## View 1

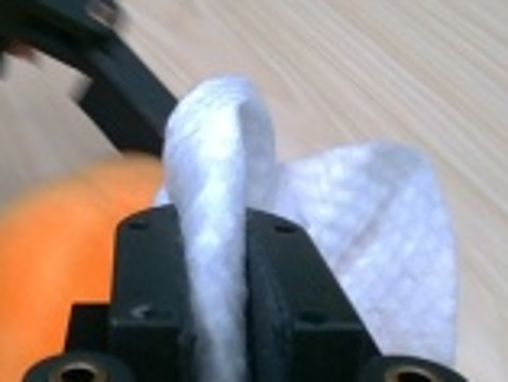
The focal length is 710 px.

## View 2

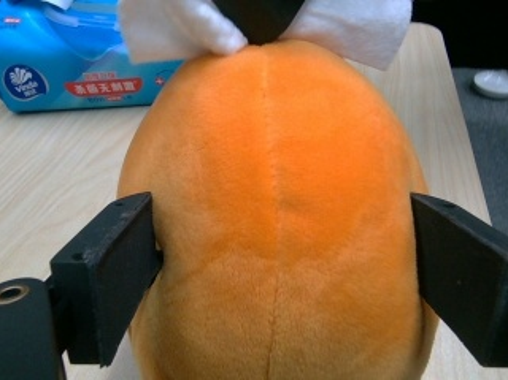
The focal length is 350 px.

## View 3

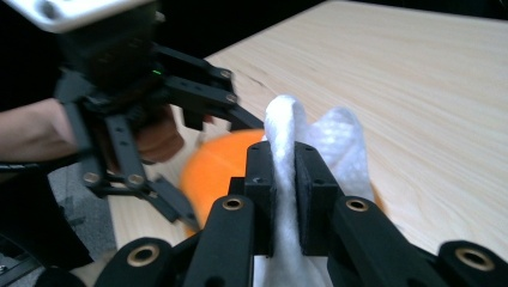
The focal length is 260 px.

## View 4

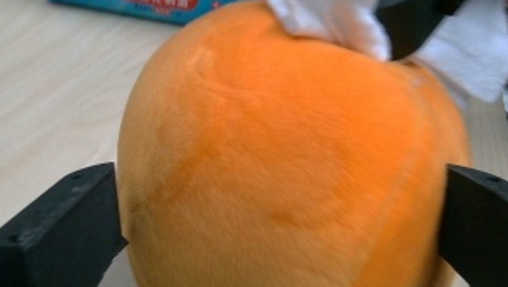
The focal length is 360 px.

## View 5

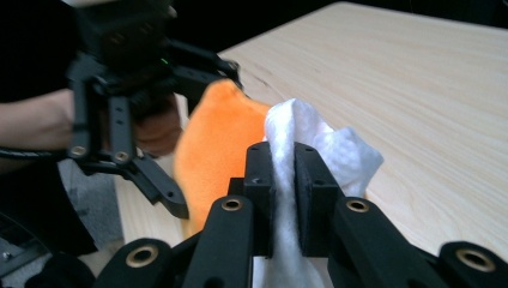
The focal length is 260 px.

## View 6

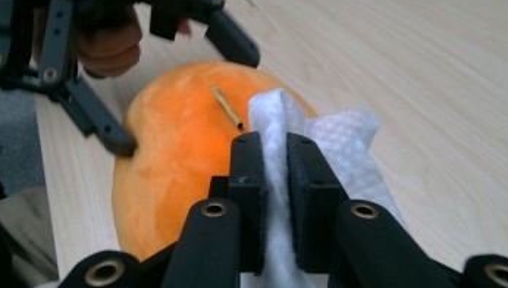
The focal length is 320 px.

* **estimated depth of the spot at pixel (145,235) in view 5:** 26.4 centimetres
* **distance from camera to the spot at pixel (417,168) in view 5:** 25.2 centimetres
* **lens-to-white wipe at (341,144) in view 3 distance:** 14.5 centimetres
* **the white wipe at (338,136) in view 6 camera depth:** 12.9 centimetres
